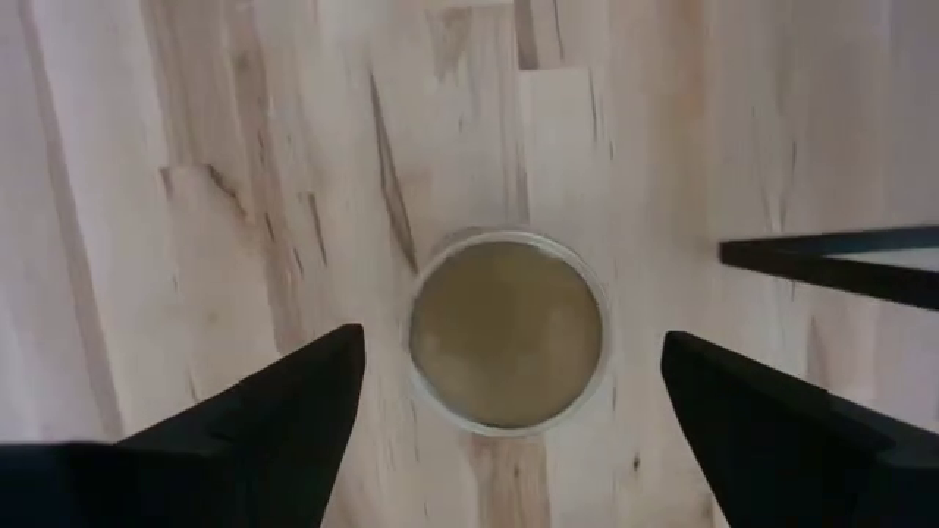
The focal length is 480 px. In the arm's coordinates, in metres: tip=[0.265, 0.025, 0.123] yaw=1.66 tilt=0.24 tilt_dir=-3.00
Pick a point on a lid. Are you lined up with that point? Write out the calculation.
Lid: at (505, 330)
Where the gripper would land: (512, 325)
Gap right in the image ~ -0.002 m
Gap up in the image ~ -0.002 m
Image right, in the arm's axes = (cos(yaw), sin(yaw)) = (cos(1.66), sin(1.66)) = (-0.089, 0.996)
Image up, in the arm's axes = (-sin(yaw), cos(yaw)) = (-0.996, -0.089)
Move = gap right * image right + gap up * image up = -0.002 * (-0.089, 0.996) + (-0.002) * (-0.996, -0.089) = (0.002, -0.002) m
Goal = tip + move = (0.265, 0.025) + (0.002, -0.002) = (0.267, 0.023) m
Distance to move = sqrt(0.002**2 + (-0.002)**2) = 0.003 m
Lined up (within 0.02 m)? 0.003 < 0.02, so yes
